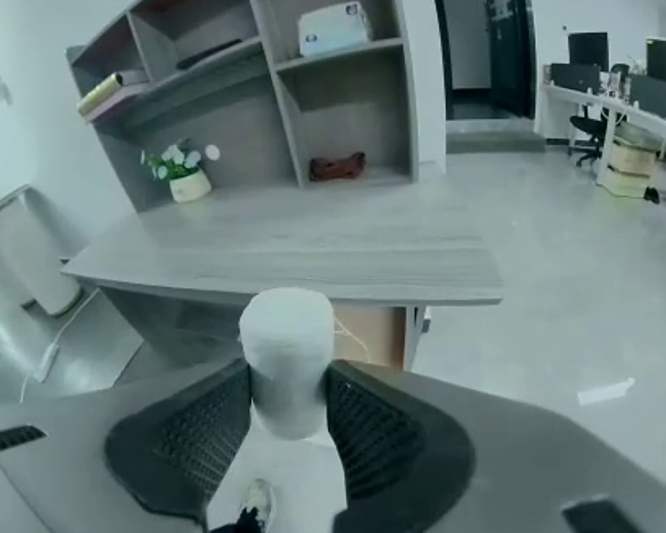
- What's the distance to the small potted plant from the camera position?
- 56.7 cm
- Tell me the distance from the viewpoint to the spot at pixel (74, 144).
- 60.6 cm
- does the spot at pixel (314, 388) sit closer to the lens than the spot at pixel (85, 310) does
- Yes
